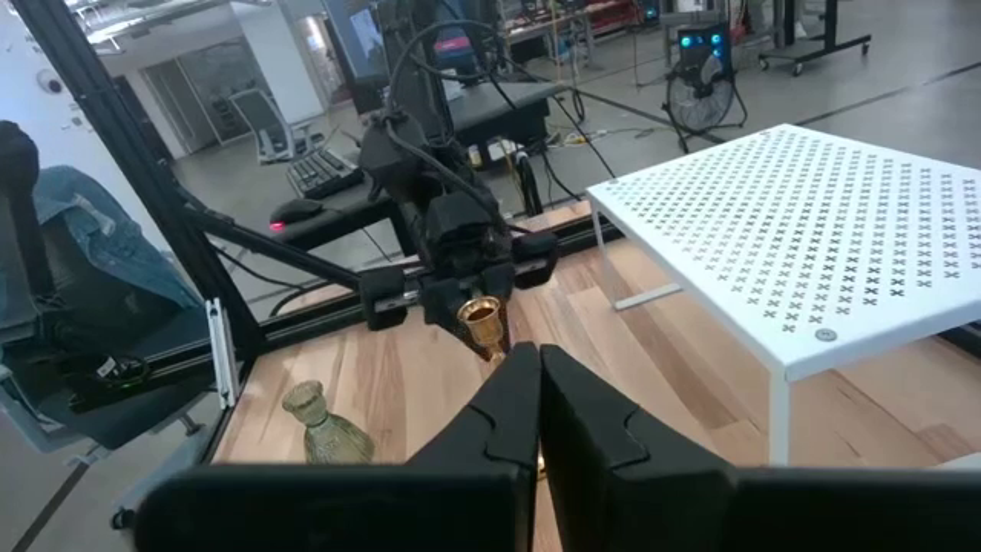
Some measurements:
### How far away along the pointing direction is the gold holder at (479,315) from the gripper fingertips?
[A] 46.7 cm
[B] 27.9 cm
B

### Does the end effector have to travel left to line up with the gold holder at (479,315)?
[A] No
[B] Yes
B

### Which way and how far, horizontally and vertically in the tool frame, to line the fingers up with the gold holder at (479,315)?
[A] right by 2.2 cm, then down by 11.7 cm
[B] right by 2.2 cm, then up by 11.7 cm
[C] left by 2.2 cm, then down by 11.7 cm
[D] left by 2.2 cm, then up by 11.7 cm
C

